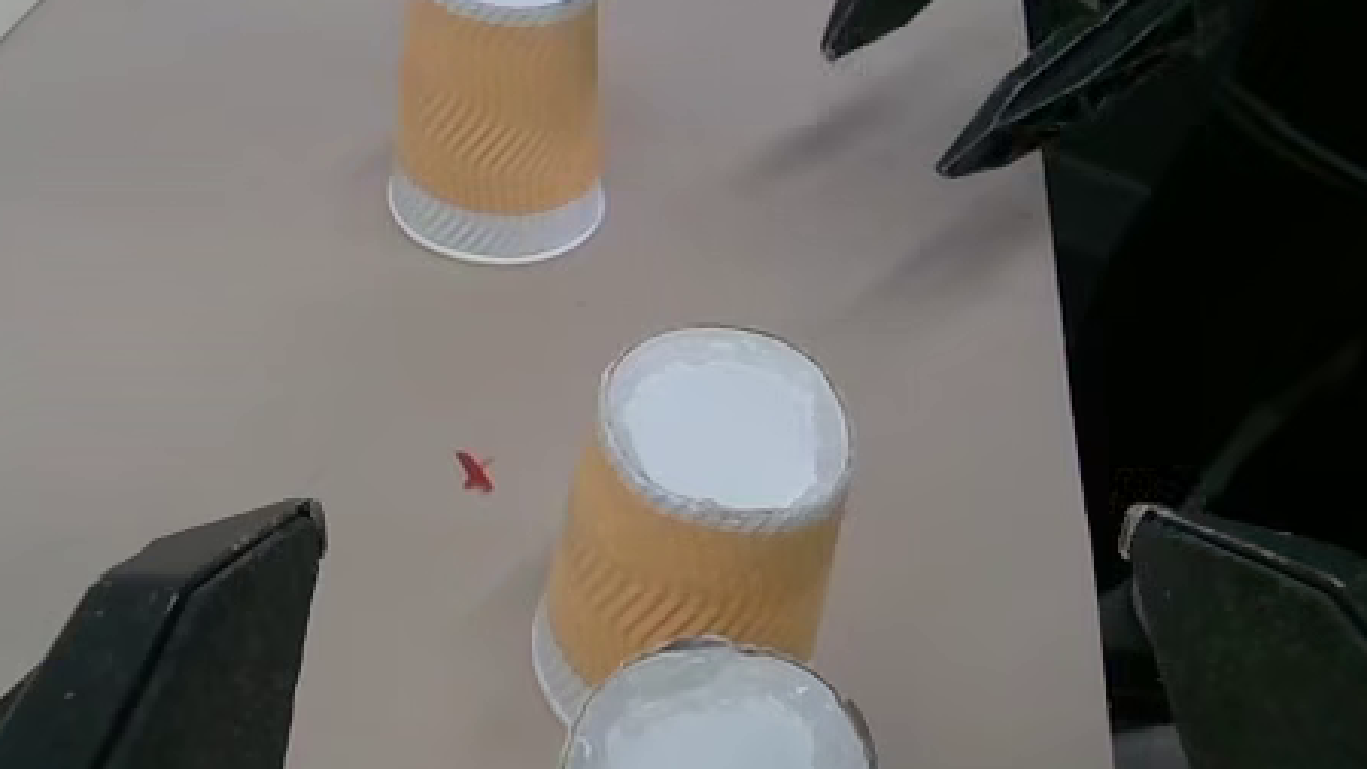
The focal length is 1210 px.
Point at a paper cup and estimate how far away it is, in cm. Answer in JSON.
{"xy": [496, 147], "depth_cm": 35.6}
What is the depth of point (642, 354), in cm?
24.3
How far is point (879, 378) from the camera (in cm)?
36.7
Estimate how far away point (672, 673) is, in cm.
18.9
